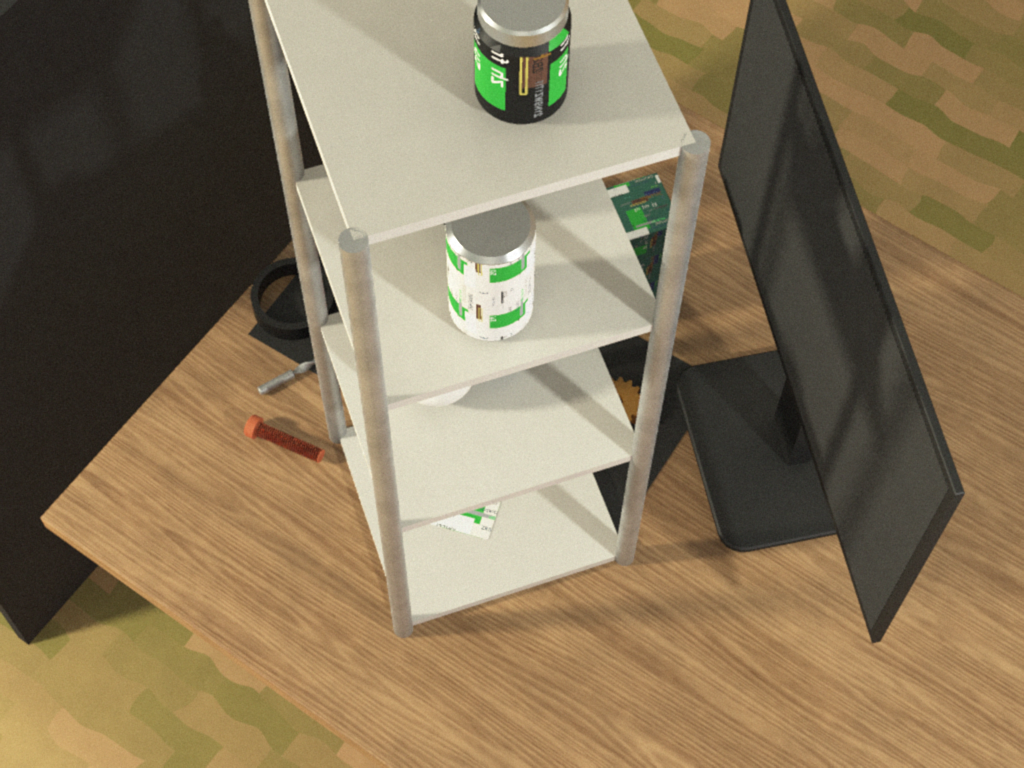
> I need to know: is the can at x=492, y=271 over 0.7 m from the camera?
yes
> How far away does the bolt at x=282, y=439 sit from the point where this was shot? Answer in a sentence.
Its depth is about 1.88 m.
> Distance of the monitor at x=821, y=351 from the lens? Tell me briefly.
Somewhere near 1.64 m.
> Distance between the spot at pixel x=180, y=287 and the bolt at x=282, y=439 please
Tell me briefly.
Looks like 0.61 m.
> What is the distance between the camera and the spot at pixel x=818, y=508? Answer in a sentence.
Its depth is about 1.86 m.
